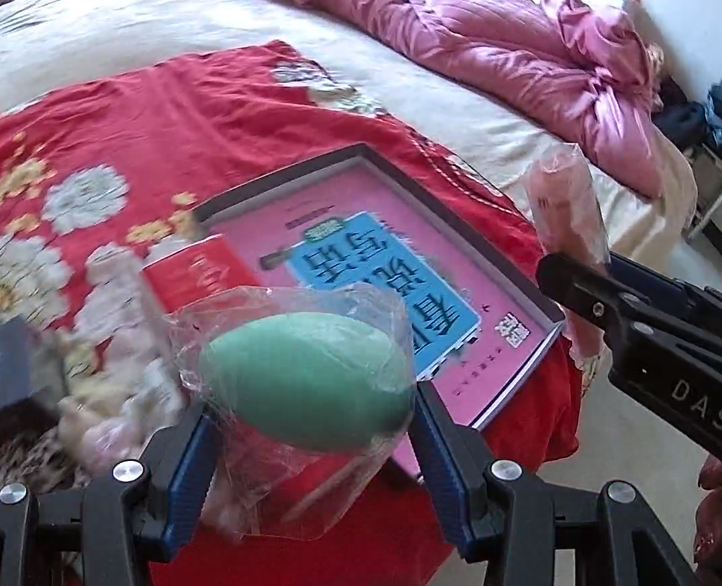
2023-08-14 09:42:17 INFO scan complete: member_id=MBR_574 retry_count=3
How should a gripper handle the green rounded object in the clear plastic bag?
Grip it gently around its sides, keeping the loose plastic from snagging or slipping.

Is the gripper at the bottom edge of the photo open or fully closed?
It is open, with its two jaws held apart.

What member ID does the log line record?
MBR_574

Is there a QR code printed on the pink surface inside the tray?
Yes, there is a QR code on it.

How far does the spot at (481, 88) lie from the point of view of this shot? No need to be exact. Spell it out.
Twenty-eight inches

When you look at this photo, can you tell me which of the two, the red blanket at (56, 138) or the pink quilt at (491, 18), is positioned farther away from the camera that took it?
The pink quilt

